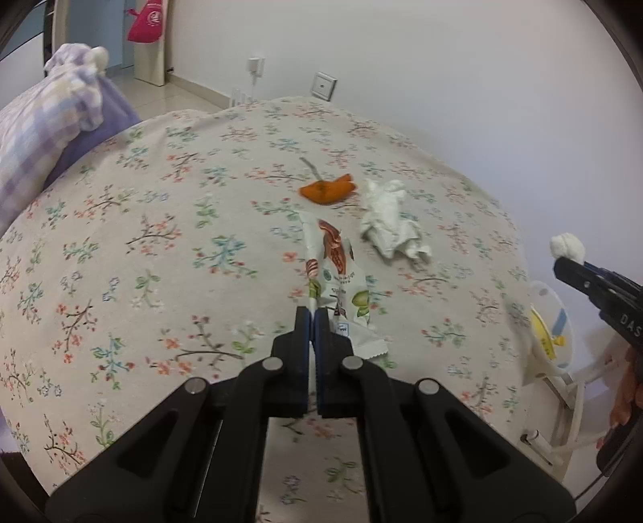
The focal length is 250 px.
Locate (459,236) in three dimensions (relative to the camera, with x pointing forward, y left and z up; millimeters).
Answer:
(290, -200, 22)

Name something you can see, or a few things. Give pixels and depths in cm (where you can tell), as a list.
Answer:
- crumpled white paper (388, 223): 21.2 cm
- stem (313, 167): 30.6 cm
- flowered bedspread (160, 250): 18.4 cm
- white snack wrapper (335, 277): 15.3 cm
- lilac checked pillow (48, 125)

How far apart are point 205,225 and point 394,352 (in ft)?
0.633

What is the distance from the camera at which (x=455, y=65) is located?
1.314 feet

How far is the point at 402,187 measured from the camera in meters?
0.234

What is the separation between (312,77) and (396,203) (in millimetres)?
743

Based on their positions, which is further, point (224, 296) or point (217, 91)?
point (217, 91)

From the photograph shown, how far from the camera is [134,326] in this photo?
142 millimetres

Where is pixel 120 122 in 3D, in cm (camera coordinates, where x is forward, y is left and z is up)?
(24.0, 27.7, 18.9)

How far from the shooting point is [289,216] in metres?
0.238

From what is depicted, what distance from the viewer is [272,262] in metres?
0.201

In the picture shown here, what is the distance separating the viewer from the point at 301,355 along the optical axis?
0.276 ft

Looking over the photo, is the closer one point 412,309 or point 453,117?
point 412,309

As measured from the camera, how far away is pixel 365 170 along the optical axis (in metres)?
0.330

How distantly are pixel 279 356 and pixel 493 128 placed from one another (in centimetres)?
66.6

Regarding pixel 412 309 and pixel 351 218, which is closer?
pixel 412 309

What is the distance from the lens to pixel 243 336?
160mm

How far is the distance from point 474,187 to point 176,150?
0.502 m
